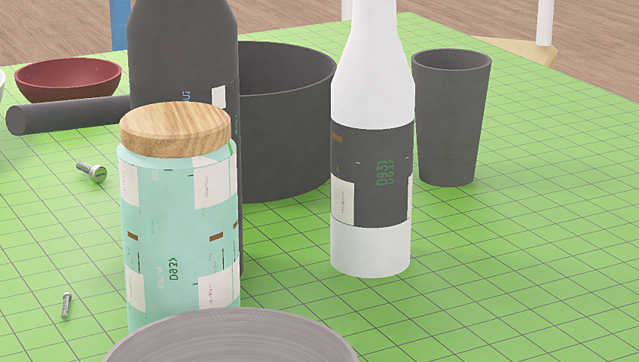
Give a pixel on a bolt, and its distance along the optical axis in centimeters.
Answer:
(93,171), 105.1 centimeters

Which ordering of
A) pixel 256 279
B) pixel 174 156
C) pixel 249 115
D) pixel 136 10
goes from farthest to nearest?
pixel 249 115
pixel 256 279
pixel 136 10
pixel 174 156

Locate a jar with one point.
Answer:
(178, 210)

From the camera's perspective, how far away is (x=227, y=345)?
2.488 feet

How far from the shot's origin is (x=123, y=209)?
0.757m

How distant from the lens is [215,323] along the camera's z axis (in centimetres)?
76.1

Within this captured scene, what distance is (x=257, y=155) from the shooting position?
1.000m

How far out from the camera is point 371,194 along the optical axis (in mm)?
862

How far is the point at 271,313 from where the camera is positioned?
0.759 metres

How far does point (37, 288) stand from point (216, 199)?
0.650 feet

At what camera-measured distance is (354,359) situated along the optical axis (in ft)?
2.311

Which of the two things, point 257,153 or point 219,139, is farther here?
point 257,153

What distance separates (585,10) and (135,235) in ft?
12.630

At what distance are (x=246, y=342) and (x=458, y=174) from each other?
348 mm

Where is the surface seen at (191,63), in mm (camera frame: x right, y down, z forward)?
(-84, -78, 803)

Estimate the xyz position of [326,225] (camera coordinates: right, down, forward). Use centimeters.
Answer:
(0.6, 3.5, 97.5)

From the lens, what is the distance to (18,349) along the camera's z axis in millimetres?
790

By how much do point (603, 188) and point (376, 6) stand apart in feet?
1.071

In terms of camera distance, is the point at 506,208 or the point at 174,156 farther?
the point at 506,208
